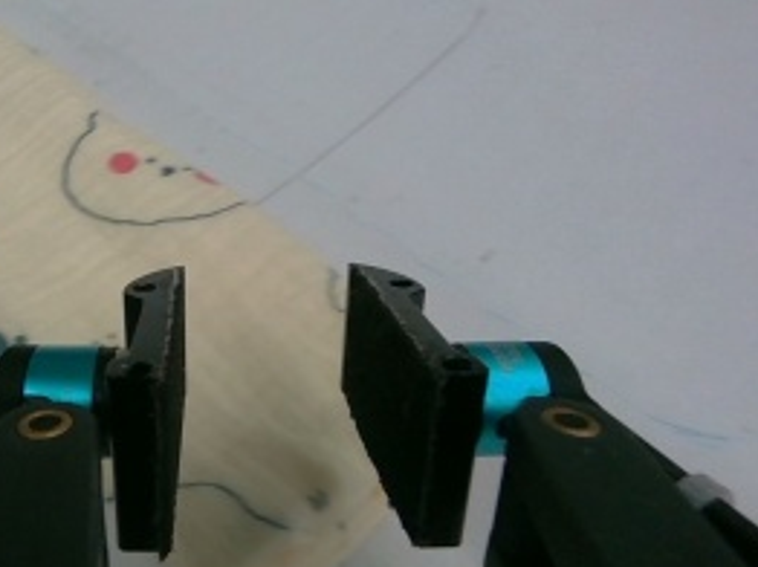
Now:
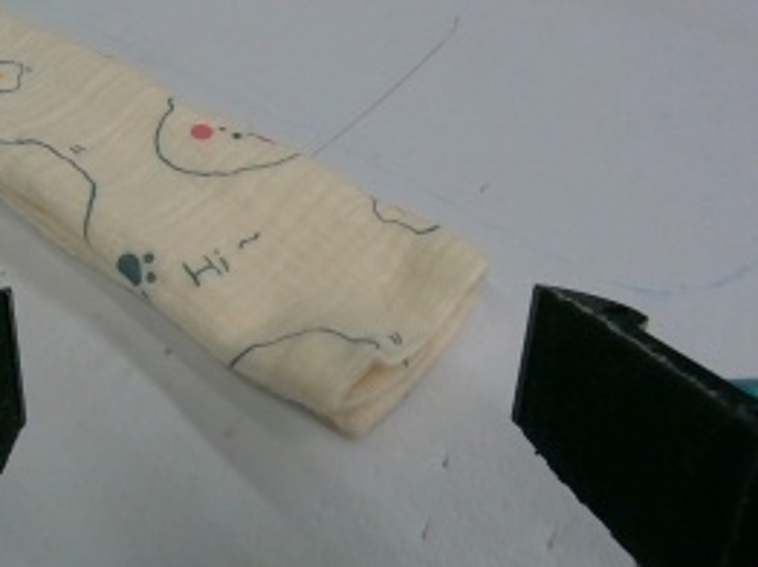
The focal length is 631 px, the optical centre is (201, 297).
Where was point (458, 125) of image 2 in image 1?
[466, 157]
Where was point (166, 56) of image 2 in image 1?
[116, 43]
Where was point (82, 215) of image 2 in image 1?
out of view
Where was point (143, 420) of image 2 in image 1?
hidden
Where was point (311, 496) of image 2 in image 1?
out of view
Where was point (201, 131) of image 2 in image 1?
[122, 162]
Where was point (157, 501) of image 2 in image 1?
out of view
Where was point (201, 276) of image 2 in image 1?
hidden
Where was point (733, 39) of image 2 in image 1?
out of view
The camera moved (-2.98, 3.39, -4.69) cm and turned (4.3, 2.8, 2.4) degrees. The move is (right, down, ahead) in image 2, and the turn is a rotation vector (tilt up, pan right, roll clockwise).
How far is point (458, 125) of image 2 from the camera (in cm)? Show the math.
Same point in image 1: (466, 157)
Lens distortion: small
Corrected for the turn = (466, 157) rotated by (-4.3, -2.8, -2.4) degrees = (422, 198)
Shift in y = 198 − 125 = 73 px
Pixels from centre = 198 − 297 = -99 px
Depth = (focal length × move down − pixels from centre × move ahead) ÷ shift = (631 × 3.39 − (-99) × (-4.69)) ÷ 73 = (2139.09 − 464.31) ÷ 73 = 1674.78 ÷ 73 = 22.9 cm
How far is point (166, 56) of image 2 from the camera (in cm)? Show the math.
Same point in image 1: (116, 43)
Lens distortion: small
Corrected for the turn = (116, 43) rotated by (-4.3, -2.8, -2.4) degrees = (78, 99)
Shift in x = 78 − 166 = -88 px
Pixels from centre = 78 − 201 = -123 px
Depth = (focal length × move right − pixels from centre × move ahead) ÷ shift = (631 × (-2.98) − (-123) × (-4.69)) ÷ (-88) = (-1880.38 − 576.87) ÷ (-88) = -2457.25 ÷ (-88) = 27.9 cm
